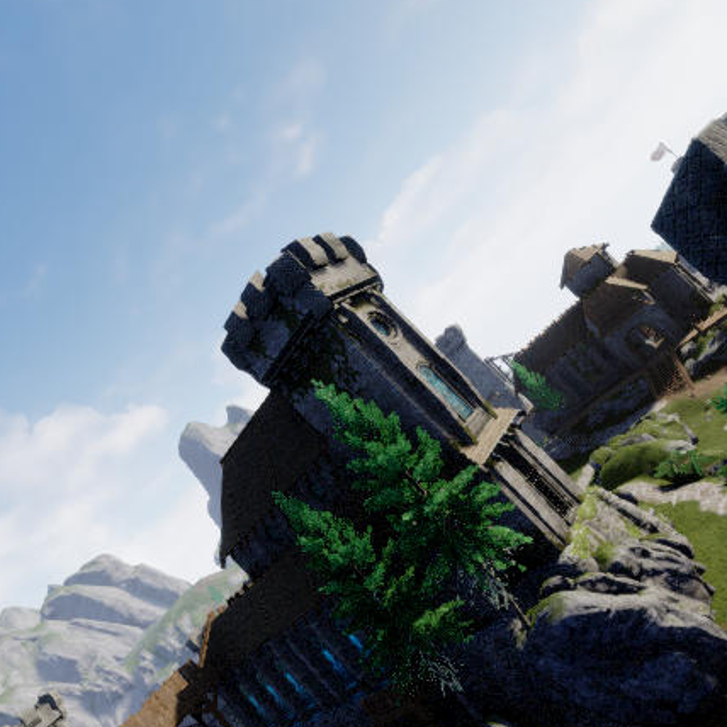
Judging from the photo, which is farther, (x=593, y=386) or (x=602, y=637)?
(x=593, y=386)

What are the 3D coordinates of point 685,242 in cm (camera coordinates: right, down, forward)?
(483, -180, 862)

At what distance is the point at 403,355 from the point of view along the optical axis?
29.4 metres

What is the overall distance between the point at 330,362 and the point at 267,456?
9884 millimetres

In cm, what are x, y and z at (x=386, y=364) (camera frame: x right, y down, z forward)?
(114, 11, 2833)

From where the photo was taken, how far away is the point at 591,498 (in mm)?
29817

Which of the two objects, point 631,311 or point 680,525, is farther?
point 631,311

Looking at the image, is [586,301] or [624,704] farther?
[586,301]

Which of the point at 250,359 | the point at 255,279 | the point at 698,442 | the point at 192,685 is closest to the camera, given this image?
the point at 255,279

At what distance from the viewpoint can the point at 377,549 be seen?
2696 centimetres

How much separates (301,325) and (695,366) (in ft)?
134

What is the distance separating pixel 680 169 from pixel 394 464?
1504 cm

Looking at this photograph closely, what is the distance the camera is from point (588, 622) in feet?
67.7

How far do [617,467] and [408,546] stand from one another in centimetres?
2746

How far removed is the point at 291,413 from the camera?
110ft

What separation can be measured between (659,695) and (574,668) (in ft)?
9.97

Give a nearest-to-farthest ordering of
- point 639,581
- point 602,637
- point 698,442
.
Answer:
point 602,637, point 639,581, point 698,442

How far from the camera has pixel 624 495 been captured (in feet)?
103

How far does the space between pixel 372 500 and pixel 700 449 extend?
31.5 m

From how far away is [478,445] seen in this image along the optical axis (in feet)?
90.6

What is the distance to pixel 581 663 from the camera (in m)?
20.8

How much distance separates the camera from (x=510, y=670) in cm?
2488

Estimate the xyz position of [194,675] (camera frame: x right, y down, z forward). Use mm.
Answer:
(-11737, 21656, 35836)
